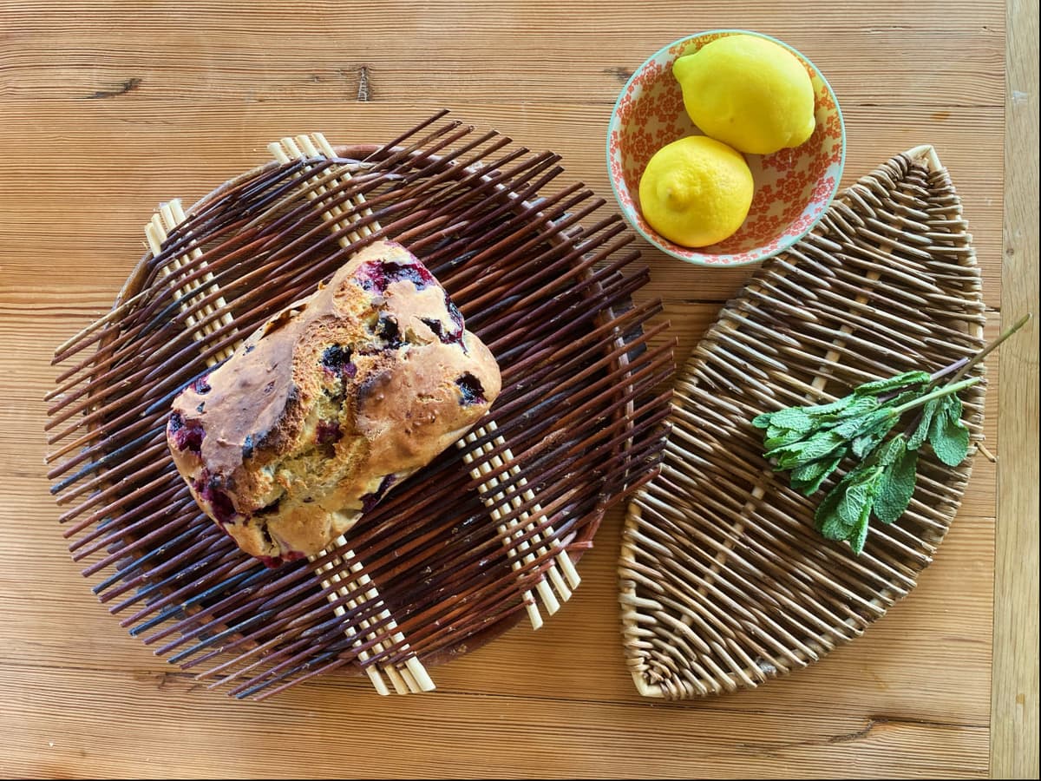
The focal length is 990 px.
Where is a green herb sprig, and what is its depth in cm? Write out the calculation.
Position in the image: (870, 443)
Opposite edges: (793, 488), (1029, 317)
Size in the image = sqrt((1029 - 793)^2 + (488 - 317)^2) = 291 px
True size ≈ 18.3 cm
Distance from the camera = focal length * true size / size in the image = 990 * 18.3 / 291 = 62.3 cm
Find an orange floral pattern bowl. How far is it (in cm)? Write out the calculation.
Position in the image: (771, 173)
Opposite edges: (611, 114), (829, 203)
Size in the image = sqrt((829 - 611)^2 + (203 - 114)^2) = 235 px
True size ≈ 15.5 cm
Distance from the camera = focal length * true size / size in the image = 990 * 15.5 / 235 = 65.3 cm
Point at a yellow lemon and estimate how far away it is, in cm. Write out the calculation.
Position in the image: (748, 94)
Opposite edges: (676, 61), (813, 124)
Size in the image = sqrt((813 - 676)^2 + (124 - 61)^2) = 151 px
True size ≈ 9.3 cm
Distance from the camera = focal length * true size / size in the image = 990 * 9.3 / 151 = 61.0 cm
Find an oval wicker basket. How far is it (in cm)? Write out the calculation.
Position in the image: (438, 514)
Opposite edges: (84, 571), (636, 253)
Size in the image = sqrt((636 - 84)^2 + (571 - 253)^2) = 637 px
True size ≈ 40.8 cm
Distance from the camera = focal length * true size / size in the image = 990 * 40.8 / 637 = 63.4 cm
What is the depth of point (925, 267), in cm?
65.7
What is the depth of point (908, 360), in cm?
64.9
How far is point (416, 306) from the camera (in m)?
0.559
